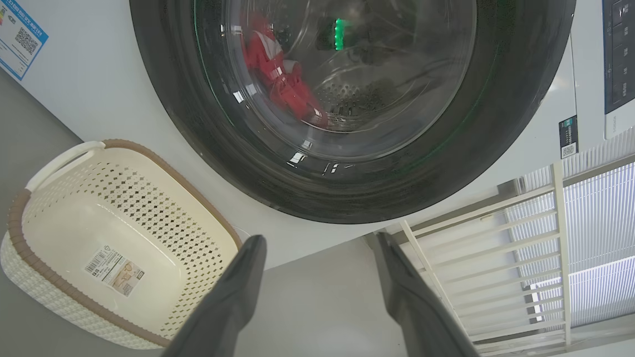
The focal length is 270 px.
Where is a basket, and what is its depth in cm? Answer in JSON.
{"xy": [121, 244], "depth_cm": 45.2}
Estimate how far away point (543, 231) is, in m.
1.57
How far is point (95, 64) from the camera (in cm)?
36.9
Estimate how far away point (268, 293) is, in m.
0.73
